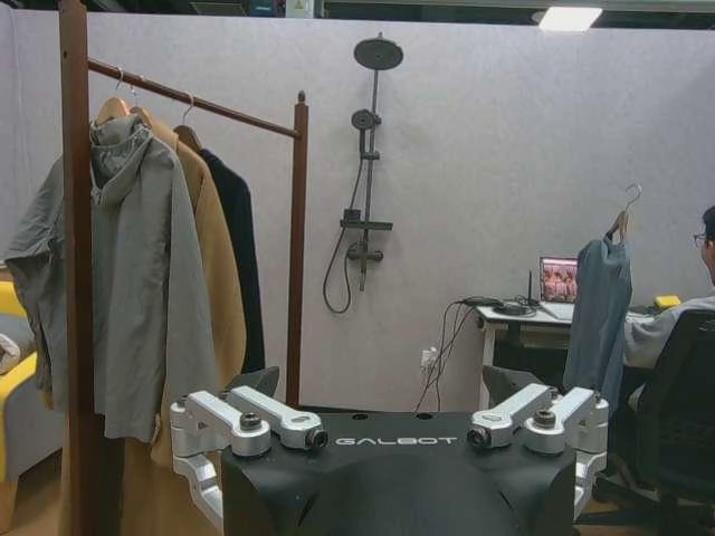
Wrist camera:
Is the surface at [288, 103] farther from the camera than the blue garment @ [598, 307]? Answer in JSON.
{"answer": true}
